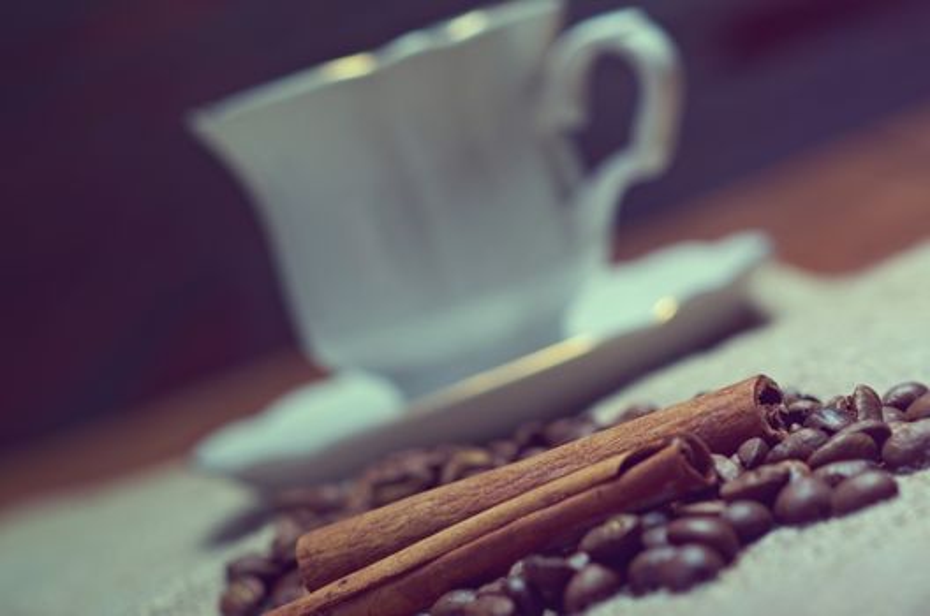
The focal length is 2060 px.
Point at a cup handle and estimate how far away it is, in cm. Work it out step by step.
Pixel: (649, 104)
Edge pixels: (608, 224), (615, 11)
Span in pixels = √((615 - 608)² + (224 - 11)²) = 213 px
Actual span ≈ 4.7 cm
Depth = focal length × actual span / span in pixels = 2060 × 4.7 / 213 = 45.5 cm
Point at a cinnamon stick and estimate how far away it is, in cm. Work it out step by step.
Pixel: (531, 474)
Edge pixels: (298, 562), (777, 393)
Span in pixels = √((777 - 298)² + (562 - 393)²) = 508 px
Actual span ≈ 8.5 cm
Depth = focal length × actual span / span in pixels = 2060 × 8.5 / 508 = 34.5 cm
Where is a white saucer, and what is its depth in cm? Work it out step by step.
Pixel: (511, 391)
Edge pixels: (210, 470), (765, 254)
Span in pixels = √((765 - 210)² + (470 - 254)²) = 596 px
Actual span ≈ 12.9 cm
Depth = focal length × actual span / span in pixels = 2060 × 12.9 / 596 = 44.6 cm
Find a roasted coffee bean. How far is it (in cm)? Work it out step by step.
Pixel: (844, 449)
Edge pixels: (809, 458), (878, 446)
Span in pixels = √((878 - 809)² + (458 - 446)²) = 70 px
Actual span ≈ 1.1 cm
Depth = focal length × actual span / span in pixels = 2060 × 1.1 / 70 = 32.4 cm
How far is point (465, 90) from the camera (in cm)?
44.5
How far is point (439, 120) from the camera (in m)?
0.45
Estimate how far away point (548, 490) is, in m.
0.34
